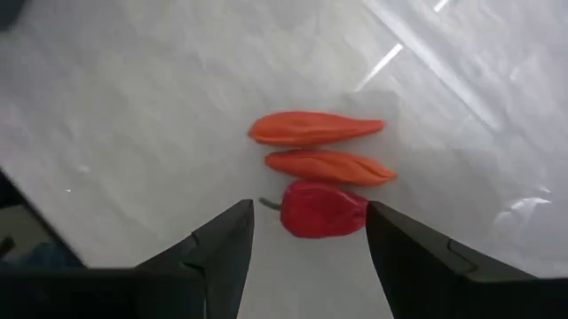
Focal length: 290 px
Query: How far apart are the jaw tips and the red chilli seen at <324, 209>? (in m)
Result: About 0.015 m.
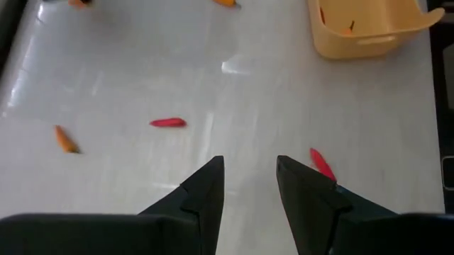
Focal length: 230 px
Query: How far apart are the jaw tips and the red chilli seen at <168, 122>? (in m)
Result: About 0.267 m.
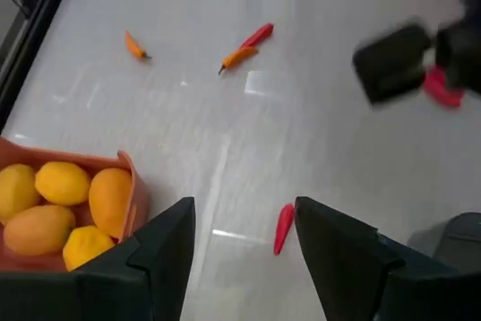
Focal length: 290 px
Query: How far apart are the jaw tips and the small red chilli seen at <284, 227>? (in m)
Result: About 0.212 m.
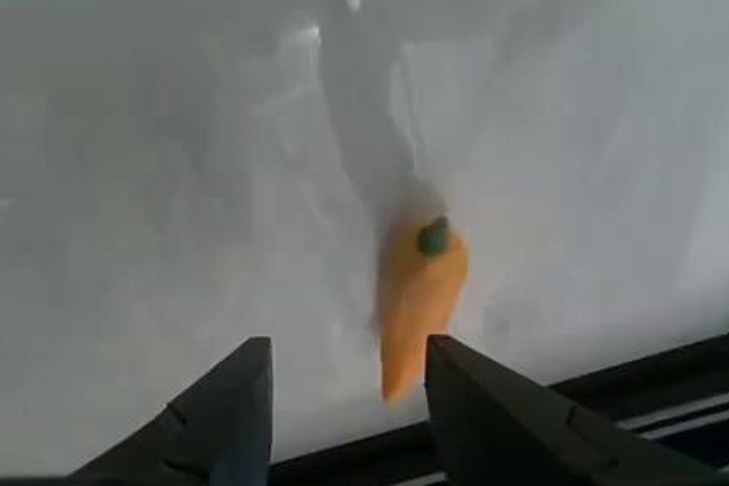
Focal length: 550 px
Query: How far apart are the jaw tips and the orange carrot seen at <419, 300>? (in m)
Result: About 0.038 m.
